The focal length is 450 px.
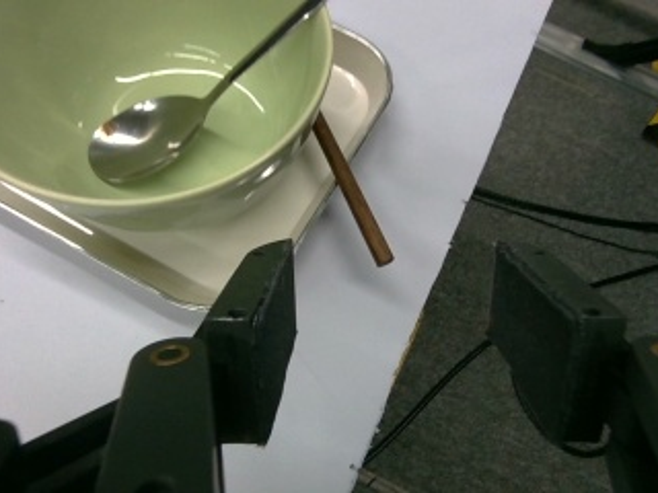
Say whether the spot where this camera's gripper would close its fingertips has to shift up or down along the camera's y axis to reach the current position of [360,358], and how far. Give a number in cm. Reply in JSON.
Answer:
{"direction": "down", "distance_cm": 3.6}

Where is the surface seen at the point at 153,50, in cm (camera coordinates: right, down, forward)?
(-7.5, -8.5, 19.6)

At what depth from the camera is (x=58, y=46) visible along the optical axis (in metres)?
0.175

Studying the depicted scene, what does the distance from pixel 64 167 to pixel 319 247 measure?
102 millimetres

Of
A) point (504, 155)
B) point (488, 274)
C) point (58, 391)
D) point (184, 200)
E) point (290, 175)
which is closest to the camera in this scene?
point (184, 200)

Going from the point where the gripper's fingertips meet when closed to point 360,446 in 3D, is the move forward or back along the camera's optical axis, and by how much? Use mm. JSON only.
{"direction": "forward", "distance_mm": 55}

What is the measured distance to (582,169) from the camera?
977mm

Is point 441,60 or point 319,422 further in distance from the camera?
point 441,60

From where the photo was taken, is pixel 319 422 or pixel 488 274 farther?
pixel 488 274

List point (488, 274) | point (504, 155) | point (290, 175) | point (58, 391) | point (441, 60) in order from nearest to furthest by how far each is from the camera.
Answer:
1. point (58, 391)
2. point (290, 175)
3. point (441, 60)
4. point (488, 274)
5. point (504, 155)

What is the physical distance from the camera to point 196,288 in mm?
178

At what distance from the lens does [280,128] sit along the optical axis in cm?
18.4

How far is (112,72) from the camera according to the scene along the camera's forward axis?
0.193 metres

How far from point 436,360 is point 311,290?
691 mm

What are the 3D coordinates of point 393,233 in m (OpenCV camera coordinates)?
(0.029, -0.006, 0.199)

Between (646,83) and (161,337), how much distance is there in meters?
1.334

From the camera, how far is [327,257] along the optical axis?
193 millimetres

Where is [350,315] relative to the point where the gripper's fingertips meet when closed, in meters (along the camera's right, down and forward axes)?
(-0.007, 0.020, 0.073)

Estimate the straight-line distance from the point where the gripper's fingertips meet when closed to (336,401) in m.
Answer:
0.080

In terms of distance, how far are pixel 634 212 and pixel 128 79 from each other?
1072 mm

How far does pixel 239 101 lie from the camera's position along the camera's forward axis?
0.656 ft

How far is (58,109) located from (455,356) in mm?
774

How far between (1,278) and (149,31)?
116mm

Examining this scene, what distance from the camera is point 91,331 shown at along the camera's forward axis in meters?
0.175

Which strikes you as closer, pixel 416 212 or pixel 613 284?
pixel 416 212

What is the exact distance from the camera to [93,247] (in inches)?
6.85

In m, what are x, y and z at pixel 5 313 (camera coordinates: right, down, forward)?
(-0.122, 0.025, 0.175)
